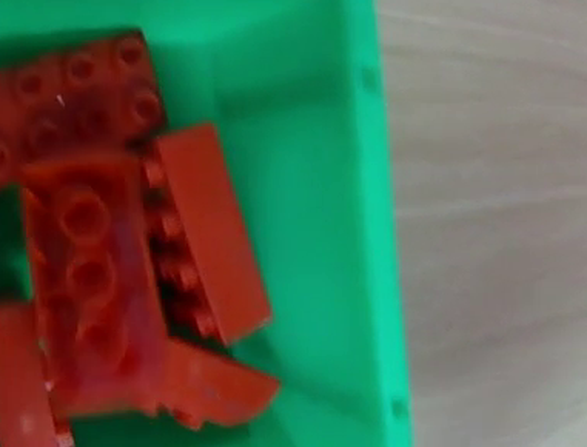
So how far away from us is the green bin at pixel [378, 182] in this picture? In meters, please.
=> That's 0.168 meters.
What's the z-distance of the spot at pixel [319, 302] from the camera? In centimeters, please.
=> Roughly 18.6 centimeters.
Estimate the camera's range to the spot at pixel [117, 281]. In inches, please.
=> Looks like 6.5 inches.
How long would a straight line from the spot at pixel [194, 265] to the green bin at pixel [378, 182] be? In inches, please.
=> approx 2.3 inches
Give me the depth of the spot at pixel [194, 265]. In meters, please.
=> Somewhere near 0.184 meters.
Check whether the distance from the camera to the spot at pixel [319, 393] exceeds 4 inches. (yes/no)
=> Yes
